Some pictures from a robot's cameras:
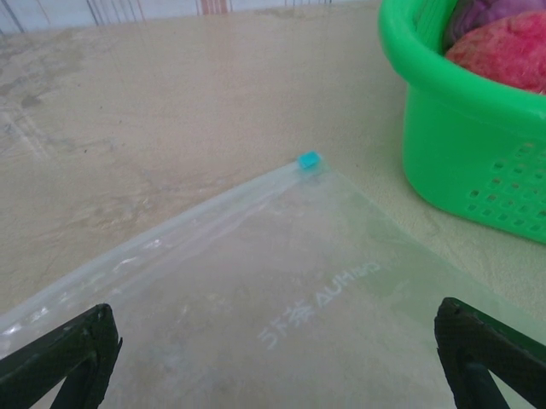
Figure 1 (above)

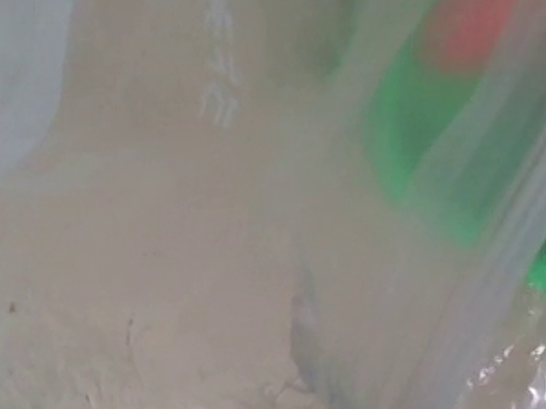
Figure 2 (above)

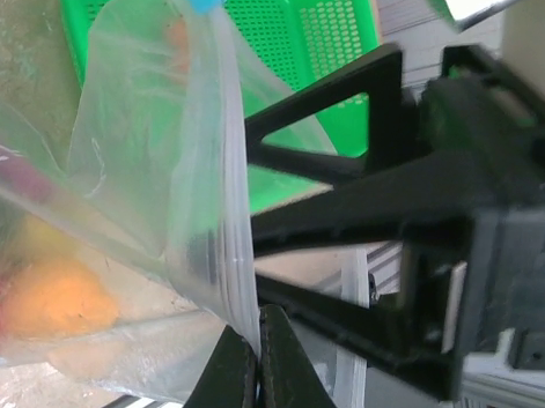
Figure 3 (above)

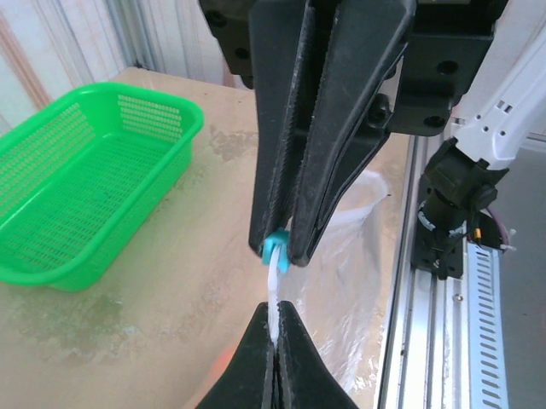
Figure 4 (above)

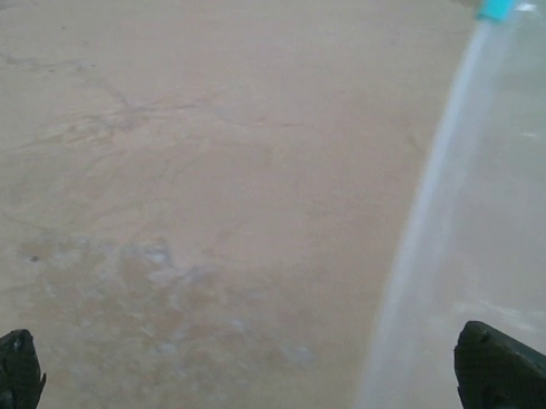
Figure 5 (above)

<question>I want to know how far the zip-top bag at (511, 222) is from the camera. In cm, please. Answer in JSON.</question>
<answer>{"estimate_cm": 22.4}</answer>
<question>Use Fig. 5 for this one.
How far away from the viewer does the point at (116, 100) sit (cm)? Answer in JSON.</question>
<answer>{"estimate_cm": 26.1}</answer>
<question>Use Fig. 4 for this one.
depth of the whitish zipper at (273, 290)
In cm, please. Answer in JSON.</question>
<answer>{"estimate_cm": 9.1}</answer>
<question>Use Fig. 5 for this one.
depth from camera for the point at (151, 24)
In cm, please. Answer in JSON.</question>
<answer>{"estimate_cm": 31.0}</answer>
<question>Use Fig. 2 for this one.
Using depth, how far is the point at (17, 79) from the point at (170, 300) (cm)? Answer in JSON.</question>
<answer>{"estimate_cm": 12.0}</answer>
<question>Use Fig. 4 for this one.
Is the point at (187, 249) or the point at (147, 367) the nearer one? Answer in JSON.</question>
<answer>{"estimate": "point at (147, 367)"}</answer>
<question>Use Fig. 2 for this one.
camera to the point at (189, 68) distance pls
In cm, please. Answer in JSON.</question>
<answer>{"estimate_cm": 34.7}</answer>
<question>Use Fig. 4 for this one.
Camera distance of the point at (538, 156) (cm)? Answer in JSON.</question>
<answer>{"estimate_cm": 64.3}</answer>
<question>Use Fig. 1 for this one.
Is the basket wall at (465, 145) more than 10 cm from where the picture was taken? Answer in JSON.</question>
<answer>{"estimate": true}</answer>
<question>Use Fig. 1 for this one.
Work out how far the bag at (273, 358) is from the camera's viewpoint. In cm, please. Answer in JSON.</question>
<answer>{"estimate_cm": 14.9}</answer>
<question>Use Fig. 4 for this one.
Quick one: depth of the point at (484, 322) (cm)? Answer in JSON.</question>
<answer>{"estimate_cm": 42.6}</answer>
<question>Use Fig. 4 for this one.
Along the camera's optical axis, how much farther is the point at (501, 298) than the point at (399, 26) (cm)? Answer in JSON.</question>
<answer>{"estimate_cm": 36.2}</answer>
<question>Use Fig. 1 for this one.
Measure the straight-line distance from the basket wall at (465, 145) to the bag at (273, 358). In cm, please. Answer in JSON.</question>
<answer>{"estimate_cm": 12.6}</answer>
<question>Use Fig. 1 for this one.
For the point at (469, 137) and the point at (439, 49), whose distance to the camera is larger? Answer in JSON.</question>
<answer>{"estimate": "point at (439, 49)"}</answer>
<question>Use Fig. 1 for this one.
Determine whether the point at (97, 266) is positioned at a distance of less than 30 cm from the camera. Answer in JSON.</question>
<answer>{"estimate": true}</answer>
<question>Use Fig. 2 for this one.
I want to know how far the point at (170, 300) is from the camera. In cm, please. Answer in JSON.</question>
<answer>{"estimate_cm": 35.4}</answer>
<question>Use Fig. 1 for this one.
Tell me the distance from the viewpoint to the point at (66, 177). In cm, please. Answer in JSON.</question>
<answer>{"estimate_cm": 22.2}</answer>
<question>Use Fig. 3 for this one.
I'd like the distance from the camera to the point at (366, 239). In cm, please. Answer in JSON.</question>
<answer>{"estimate_cm": 11.6}</answer>
